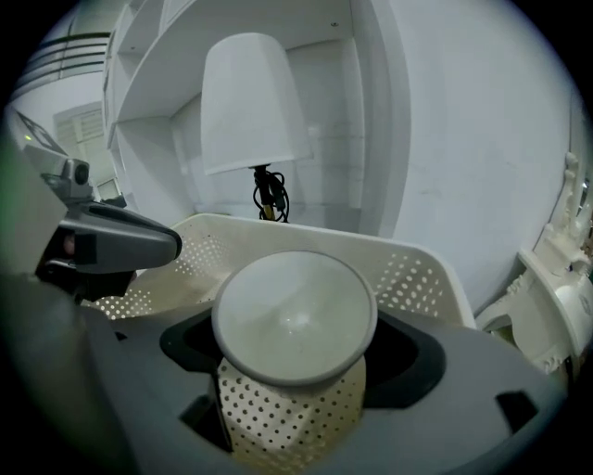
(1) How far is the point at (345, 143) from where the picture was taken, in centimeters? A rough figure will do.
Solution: 29
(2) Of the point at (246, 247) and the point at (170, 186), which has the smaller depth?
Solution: point at (246, 247)
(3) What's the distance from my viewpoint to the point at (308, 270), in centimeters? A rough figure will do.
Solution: 11
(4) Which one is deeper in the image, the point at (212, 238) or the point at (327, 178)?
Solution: point at (327, 178)
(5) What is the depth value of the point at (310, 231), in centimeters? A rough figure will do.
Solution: 15
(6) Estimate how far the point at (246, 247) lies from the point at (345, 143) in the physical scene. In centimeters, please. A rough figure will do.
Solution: 31
